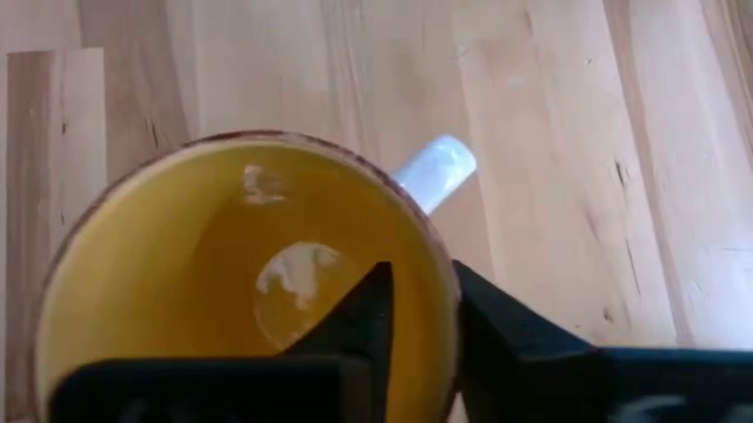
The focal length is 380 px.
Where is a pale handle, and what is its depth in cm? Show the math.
Pixel: (440, 168)
Opposite edges: (420, 151), (454, 189)
Apparent span = √((454 - 420)² + (189 - 151)²) = 51 px
Actual span ≈ 1.4 cm
Depth = focal length · actual span / apparent span = 380 · 1.4 / 51 = 10.4 cm
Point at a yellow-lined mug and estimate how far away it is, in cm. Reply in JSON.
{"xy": [220, 247], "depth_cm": 11.5}
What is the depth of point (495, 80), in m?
0.200
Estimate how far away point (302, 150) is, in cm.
8.3
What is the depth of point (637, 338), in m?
0.186
